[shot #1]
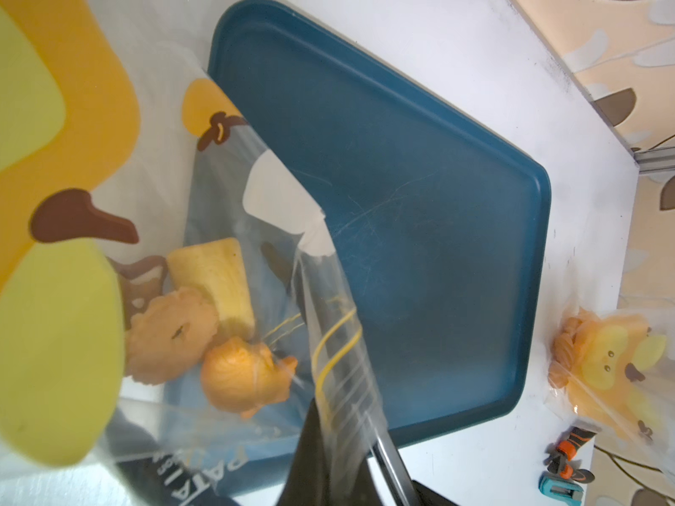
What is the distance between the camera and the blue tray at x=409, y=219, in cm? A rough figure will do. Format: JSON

{"value_cm": 23}

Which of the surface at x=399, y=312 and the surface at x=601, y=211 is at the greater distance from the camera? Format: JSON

{"value": "surface at x=601, y=211"}

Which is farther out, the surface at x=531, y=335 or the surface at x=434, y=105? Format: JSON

{"value": "surface at x=531, y=335"}

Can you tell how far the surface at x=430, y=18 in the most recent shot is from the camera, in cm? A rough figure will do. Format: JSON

{"value_cm": 24}

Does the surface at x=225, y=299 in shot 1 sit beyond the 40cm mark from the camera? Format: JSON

{"value": false}

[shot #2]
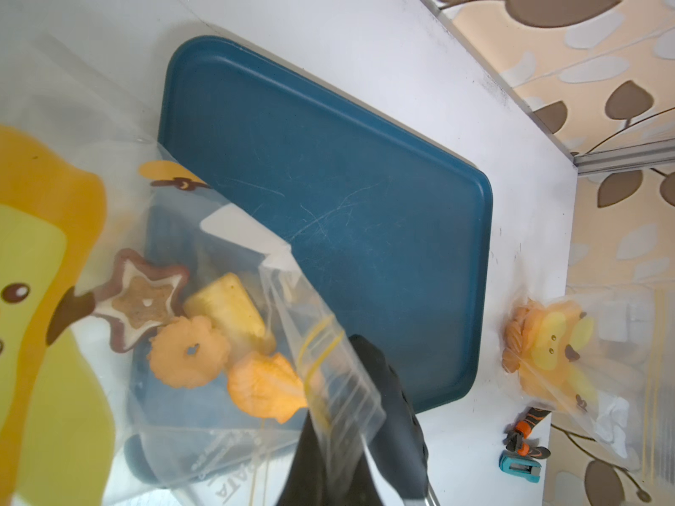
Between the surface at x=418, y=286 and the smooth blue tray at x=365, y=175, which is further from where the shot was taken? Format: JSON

{"value": "surface at x=418, y=286"}

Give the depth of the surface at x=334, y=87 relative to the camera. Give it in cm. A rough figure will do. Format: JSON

{"value_cm": 24}

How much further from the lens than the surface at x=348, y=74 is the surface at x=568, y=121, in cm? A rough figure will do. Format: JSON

{"value_cm": 27}

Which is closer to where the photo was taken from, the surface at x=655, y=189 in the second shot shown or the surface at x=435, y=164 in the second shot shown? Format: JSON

{"value": "surface at x=435, y=164 in the second shot shown"}

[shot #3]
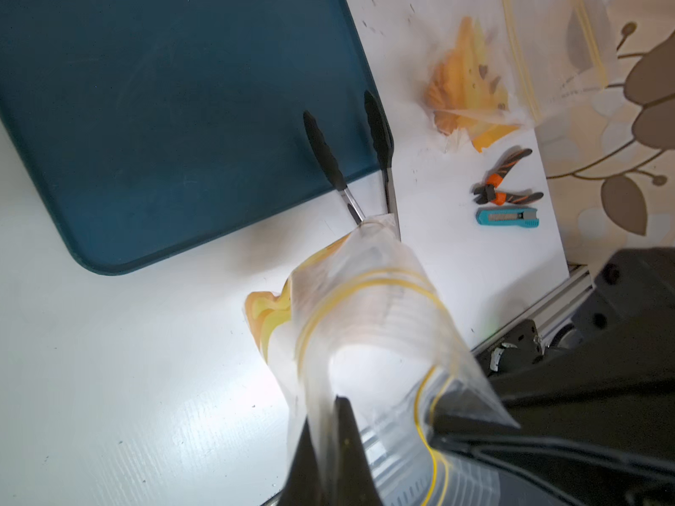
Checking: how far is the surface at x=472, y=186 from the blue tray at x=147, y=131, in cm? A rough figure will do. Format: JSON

{"value_cm": 45}

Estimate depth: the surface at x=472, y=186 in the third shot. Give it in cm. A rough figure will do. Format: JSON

{"value_cm": 47}

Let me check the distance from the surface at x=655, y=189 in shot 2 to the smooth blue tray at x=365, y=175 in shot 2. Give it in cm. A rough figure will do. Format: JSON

{"value_cm": 65}

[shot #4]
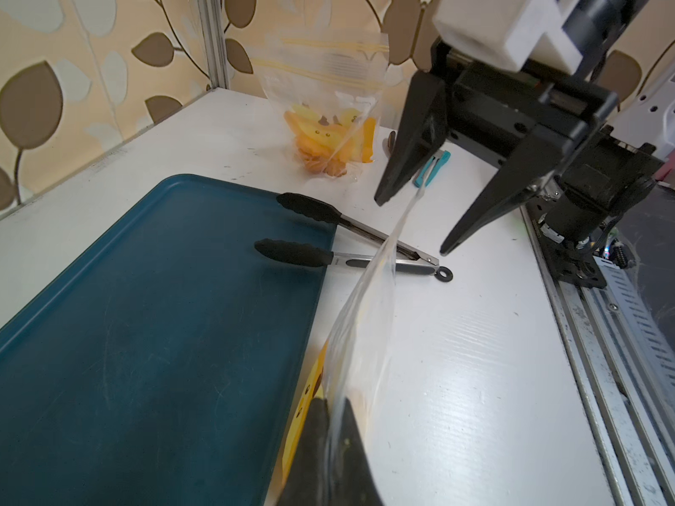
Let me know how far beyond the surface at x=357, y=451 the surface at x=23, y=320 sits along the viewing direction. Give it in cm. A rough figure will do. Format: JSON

{"value_cm": 19}

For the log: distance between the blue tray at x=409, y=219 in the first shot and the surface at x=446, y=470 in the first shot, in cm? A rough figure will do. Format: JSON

{"value_cm": 25}

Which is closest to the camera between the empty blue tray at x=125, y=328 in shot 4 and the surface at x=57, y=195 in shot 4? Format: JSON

{"value": "empty blue tray at x=125, y=328 in shot 4"}

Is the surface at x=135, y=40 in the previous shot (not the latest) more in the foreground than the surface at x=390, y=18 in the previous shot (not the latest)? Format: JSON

{"value": true}

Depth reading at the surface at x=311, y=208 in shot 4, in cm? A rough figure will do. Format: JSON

{"value_cm": 39}

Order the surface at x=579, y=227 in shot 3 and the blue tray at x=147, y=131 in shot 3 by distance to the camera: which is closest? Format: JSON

{"value": "blue tray at x=147, y=131 in shot 3"}

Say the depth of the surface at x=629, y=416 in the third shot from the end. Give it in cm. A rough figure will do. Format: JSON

{"value_cm": 31}

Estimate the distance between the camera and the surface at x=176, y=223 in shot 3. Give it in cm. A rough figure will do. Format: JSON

{"value_cm": 28}

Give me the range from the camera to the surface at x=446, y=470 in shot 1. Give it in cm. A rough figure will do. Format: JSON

{"value_cm": 30}

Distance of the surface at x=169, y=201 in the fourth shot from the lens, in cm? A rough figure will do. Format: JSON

{"value_cm": 39}

